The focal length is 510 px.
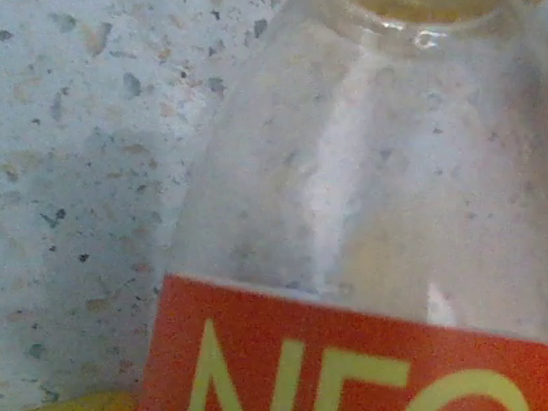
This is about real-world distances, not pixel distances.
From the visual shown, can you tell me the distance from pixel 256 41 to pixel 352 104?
0.032 m

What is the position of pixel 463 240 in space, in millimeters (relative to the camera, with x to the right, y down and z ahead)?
(24, 5, 63)

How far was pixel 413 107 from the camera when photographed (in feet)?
0.242

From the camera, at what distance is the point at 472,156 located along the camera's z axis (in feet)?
0.227

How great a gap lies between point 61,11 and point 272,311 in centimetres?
6.5

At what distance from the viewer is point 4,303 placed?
0.090 metres

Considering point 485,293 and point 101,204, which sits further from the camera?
point 101,204

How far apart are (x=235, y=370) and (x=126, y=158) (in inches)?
1.93

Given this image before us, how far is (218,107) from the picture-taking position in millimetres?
98

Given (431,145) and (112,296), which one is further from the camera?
(112,296)

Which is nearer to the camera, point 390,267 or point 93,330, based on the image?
point 390,267

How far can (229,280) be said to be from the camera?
68 millimetres

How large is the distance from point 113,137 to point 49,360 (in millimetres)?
41

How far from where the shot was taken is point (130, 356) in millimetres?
95

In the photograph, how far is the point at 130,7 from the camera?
0.094m

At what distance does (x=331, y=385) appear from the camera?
56 millimetres

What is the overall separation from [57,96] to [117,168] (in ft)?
0.050

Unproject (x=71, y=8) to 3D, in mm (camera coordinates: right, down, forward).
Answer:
(-34, -33, 91)

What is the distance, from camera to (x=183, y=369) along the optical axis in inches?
2.58

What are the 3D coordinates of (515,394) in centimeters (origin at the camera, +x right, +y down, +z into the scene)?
(2.9, 2.3, 5.7)
